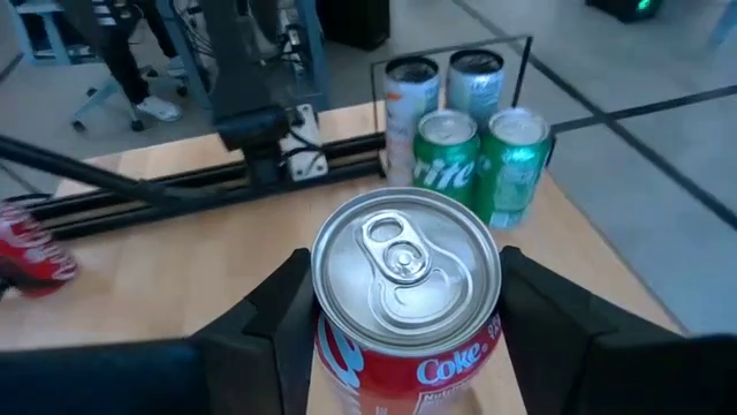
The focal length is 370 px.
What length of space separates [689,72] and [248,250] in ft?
9.905

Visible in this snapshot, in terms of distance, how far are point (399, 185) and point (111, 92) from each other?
8.500 feet

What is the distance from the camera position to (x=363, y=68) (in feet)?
8.337

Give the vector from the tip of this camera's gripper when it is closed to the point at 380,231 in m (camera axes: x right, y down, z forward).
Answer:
(-0.007, -0.011, 0.006)

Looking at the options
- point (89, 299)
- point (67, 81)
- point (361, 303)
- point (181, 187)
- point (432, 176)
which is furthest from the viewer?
point (67, 81)

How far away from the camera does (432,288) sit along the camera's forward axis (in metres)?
0.102

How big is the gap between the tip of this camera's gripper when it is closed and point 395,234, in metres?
0.011

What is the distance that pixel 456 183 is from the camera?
372 mm

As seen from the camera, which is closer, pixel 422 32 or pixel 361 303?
pixel 361 303

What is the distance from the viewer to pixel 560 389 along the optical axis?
0.232 ft

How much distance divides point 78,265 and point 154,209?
0.117 metres

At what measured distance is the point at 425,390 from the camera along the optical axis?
103 millimetres

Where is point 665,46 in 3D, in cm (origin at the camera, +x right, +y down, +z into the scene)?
(208.5, -112.3, 259.5)

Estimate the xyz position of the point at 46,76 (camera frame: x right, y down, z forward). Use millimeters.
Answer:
(-2421, -978, 2784)

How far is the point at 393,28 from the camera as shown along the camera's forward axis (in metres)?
3.057

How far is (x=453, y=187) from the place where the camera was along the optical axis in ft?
1.230

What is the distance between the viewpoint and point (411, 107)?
378mm

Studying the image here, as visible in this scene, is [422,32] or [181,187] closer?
[181,187]

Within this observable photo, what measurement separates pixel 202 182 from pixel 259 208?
10.9 centimetres

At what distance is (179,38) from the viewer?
1709 mm

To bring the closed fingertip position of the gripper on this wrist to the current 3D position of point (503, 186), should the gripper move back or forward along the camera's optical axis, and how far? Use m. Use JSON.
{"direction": "forward", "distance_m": 0.272}

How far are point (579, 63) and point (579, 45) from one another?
29.4cm

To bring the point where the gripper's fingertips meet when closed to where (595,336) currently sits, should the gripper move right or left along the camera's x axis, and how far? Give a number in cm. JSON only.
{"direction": "right", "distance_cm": 2.7}

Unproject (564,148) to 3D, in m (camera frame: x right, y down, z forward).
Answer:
(1.029, -0.306, 1.942)

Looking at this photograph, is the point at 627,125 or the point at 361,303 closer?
the point at 361,303

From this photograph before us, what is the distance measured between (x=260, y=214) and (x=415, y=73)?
0.970 feet

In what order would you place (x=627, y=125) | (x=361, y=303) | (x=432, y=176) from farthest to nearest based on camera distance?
(x=627, y=125)
(x=432, y=176)
(x=361, y=303)
